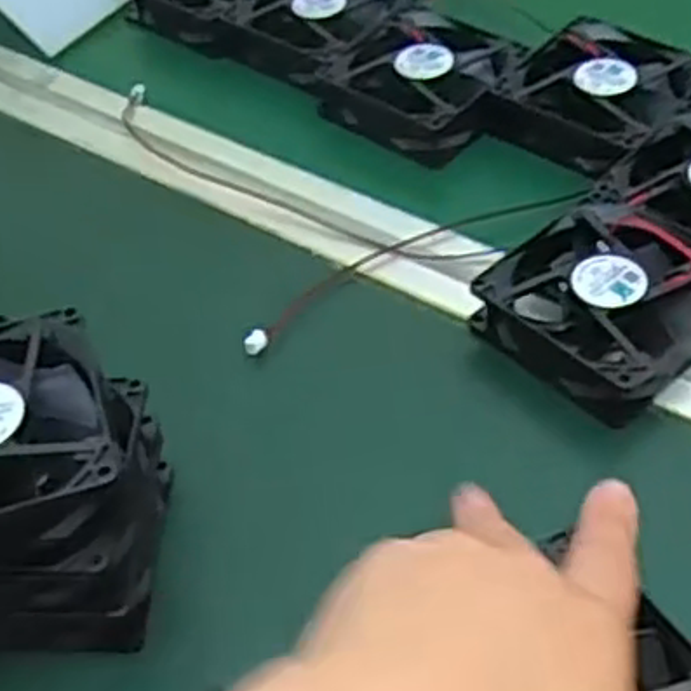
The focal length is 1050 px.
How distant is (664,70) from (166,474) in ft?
1.034

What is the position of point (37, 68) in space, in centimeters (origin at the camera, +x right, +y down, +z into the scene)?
(-17.3, -15.5, 59.5)

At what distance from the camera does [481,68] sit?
0.553 metres

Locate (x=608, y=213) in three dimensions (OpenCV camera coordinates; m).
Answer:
(0.109, -0.055, 0.448)

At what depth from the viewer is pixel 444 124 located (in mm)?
511

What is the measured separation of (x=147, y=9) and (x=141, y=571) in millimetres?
385

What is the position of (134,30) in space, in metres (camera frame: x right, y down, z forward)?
(-0.124, -0.185, 0.629)

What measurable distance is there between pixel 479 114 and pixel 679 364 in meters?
0.167

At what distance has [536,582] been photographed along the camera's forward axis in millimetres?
263

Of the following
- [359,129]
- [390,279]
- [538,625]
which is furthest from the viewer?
[359,129]

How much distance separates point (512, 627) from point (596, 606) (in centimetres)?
3.6

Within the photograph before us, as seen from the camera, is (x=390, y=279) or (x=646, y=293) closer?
(x=646, y=293)

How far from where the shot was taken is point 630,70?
0.518m

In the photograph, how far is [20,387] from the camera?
33.9cm

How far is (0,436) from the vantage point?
330 millimetres

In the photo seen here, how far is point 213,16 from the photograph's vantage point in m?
0.591

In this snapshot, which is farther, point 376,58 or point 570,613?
point 376,58

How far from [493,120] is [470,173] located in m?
0.026

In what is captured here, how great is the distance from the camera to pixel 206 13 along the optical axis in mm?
592

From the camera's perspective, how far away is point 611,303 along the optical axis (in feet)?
1.366

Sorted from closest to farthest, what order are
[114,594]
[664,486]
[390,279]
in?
[114,594]
[664,486]
[390,279]

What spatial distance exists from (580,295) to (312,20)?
9.60 inches

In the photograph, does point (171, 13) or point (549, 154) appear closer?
point (549, 154)
